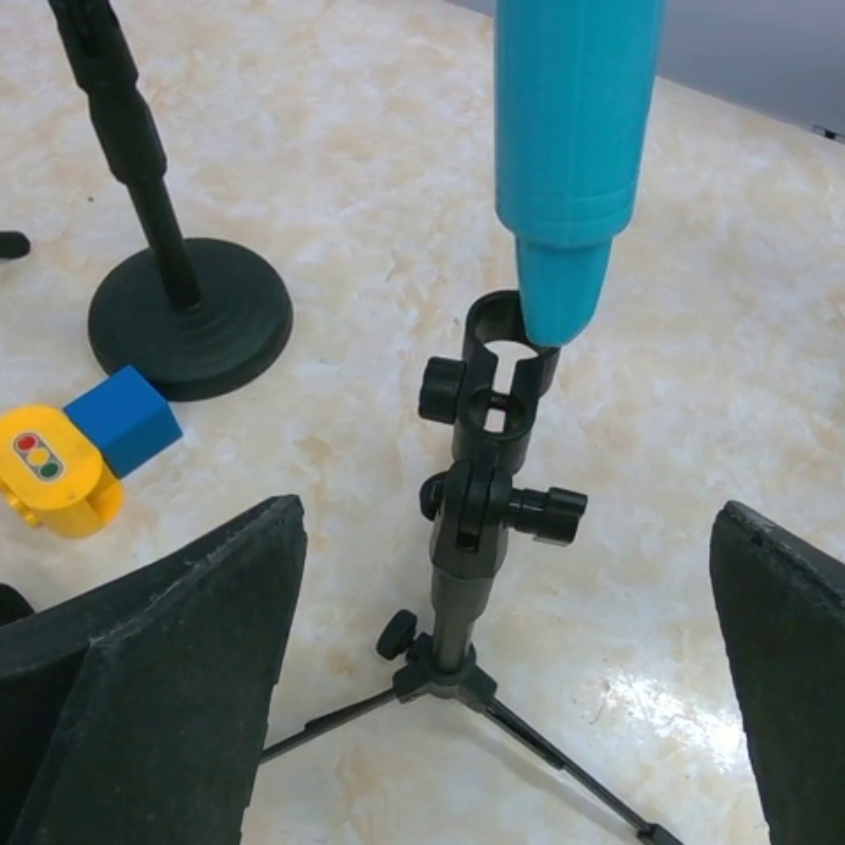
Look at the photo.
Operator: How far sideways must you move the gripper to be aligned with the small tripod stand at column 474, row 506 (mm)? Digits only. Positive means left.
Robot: 6
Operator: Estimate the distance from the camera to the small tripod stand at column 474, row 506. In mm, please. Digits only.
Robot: 187
